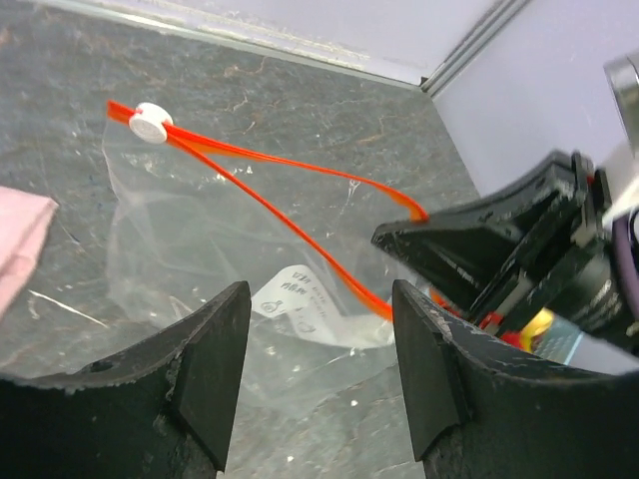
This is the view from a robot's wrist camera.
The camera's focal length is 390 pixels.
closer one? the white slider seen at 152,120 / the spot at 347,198 the white slider seen at 152,120
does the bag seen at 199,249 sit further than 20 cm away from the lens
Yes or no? yes
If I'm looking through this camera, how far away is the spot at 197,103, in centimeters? 52.5 cm
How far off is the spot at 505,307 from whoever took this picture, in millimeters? 215 mm
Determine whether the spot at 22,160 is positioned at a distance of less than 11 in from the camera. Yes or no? no
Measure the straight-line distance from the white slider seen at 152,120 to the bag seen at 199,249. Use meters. 0.285 m
